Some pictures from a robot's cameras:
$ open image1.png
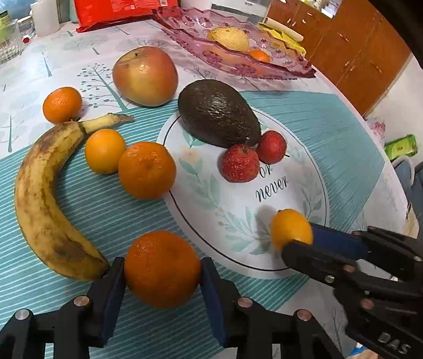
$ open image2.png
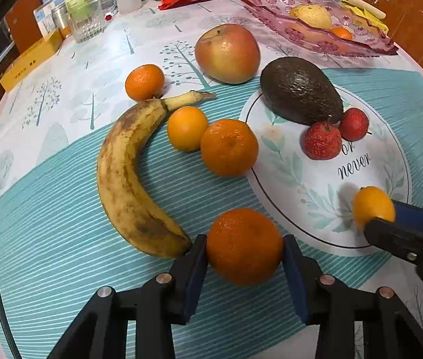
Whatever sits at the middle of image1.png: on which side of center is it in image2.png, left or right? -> right
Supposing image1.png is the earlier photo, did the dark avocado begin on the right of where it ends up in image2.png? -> no
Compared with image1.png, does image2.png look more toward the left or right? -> left
